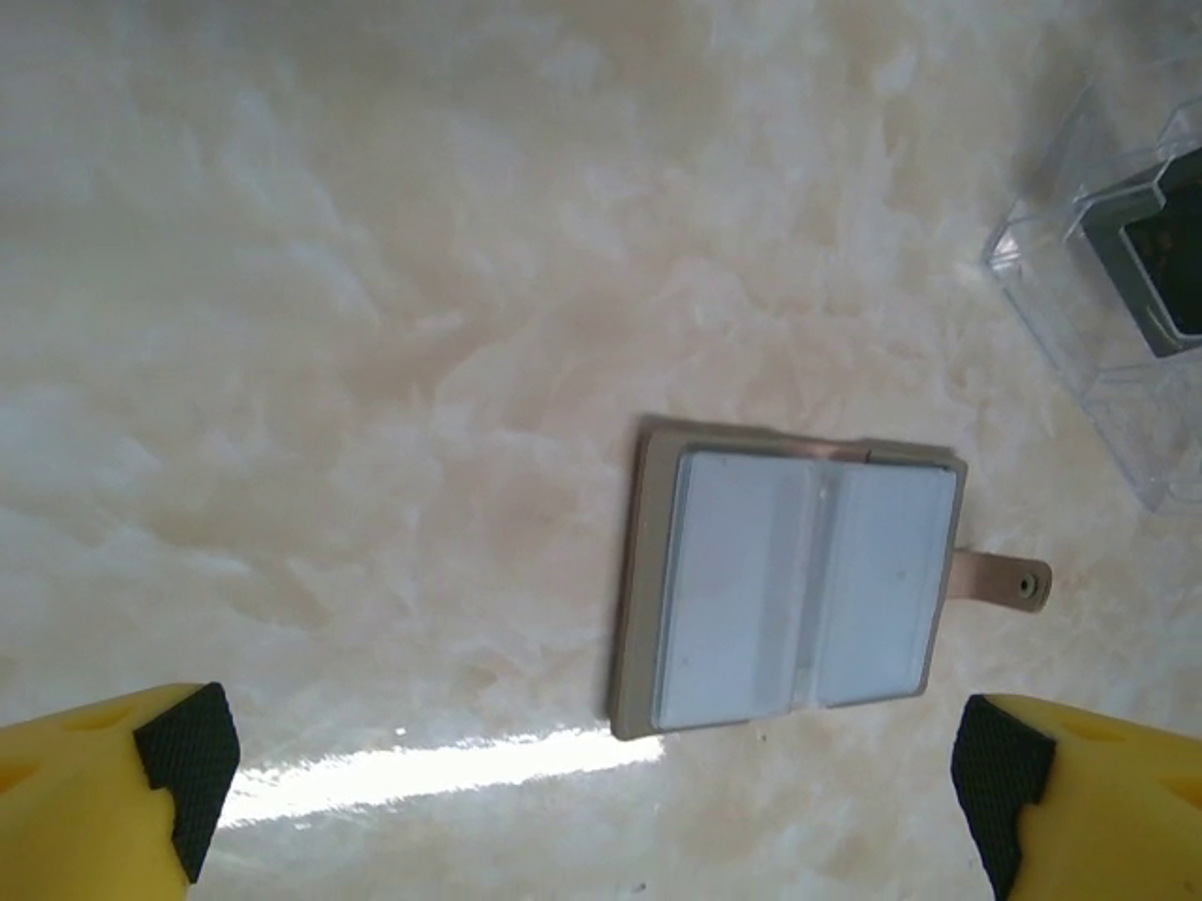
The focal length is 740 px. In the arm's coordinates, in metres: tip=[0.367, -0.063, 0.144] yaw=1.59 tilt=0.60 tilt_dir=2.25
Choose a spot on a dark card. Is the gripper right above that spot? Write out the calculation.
Dark card: at (1155, 254)
Spot straight below the gripper: (373, 537)
Offset right in the image ≈ 0.295 m
Offset up in the image ≈ 0.095 m
Image right, in the arm's axes = (cos(yaw), sin(yaw)) = (cos(1.59), sin(1.59)) = (-0.019, 1.000)
Image up, in the arm's axes = (-sin(yaw), cos(yaw)) = (-1.000, -0.019)
Move = offset right × image right + offset up × image up = 0.295 × (-0.019, 1.000) + 0.095 × (-1.000, -0.019) = (-0.101, 0.293) m
Target = tip + move = (0.367, -0.063) + (-0.101, 0.293) = (0.266, 0.230) m
Length of the move = √((-0.101)² + 0.293²) = 0.310 m
Lined up (within 0.02 m)? 0.310 ≥ 0.02, so no
